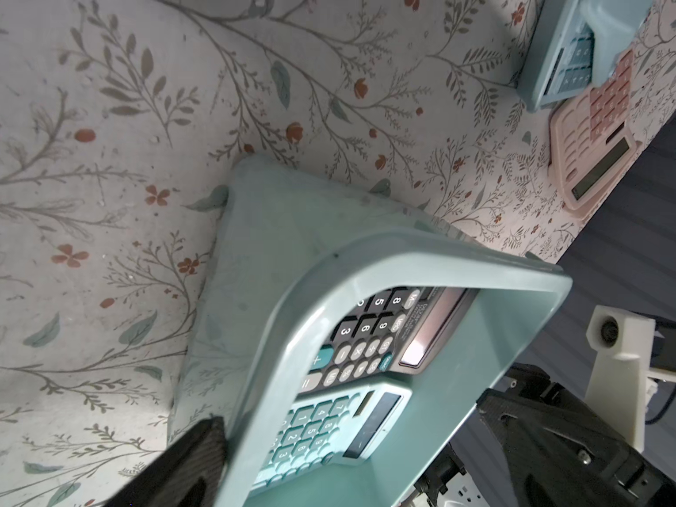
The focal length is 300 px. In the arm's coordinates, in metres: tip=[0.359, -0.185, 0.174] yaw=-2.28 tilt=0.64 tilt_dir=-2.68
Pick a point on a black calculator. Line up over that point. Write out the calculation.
Black calculator: pixel (364, 331)
Spot straight below the gripper: (229, 217)
Gap right in the image ≈ 0.053 m
Gap up in the image ≈ -0.069 m
Image right, in the arm's axes = (cos(yaw), sin(yaw)) = (cos(-2.28), sin(-2.28)) = (-0.651, -0.759)
Image up, in the arm's axes = (-sin(yaw), cos(yaw)) = (0.759, -0.651)
Move = gap right × image right + gap up × image up = 0.053 × (-0.651, -0.759) + (-0.069) × (0.759, -0.651) = (-0.087, 0.005) m
Goal = tip + move = (0.359, -0.185) + (-0.087, 0.005) = (0.272, -0.180) m
Length of the move = √((-0.087)² + 0.005²) = 0.087 m
Lined up before the move (within 0.02 m)? 0.087 ≥ 0.02, so no
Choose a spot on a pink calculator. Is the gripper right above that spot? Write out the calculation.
Pink calculator: pixel (594, 151)
Spot straight below the gripper: (229, 217)
Gap right in the image ≈ 0.434 m
Gap up in the image ≈ -0.042 m (measured in the arm's xy plane; from this camera angle, the point appears above the landing spot)
Image right, in the arm's axes = (cos(yaw), sin(yaw)) = (cos(-2.28), sin(-2.28)) = (-0.651, -0.759)
Image up, in the arm's axes = (-sin(yaw), cos(yaw)) = (0.759, -0.651)
Move = gap right × image right + gap up × image up = 0.434 × (-0.651, -0.759) + (-0.042) × (0.759, -0.651) = (-0.314, -0.302) m
Goal = tip + move = (0.359, -0.185) + (-0.314, -0.302) = (0.045, -0.487) m
Length of the move = √((-0.314)² + (-0.302)²) = 0.436 m
Lined up (within 0.02 m)? 0.436 ≥ 0.02, so no
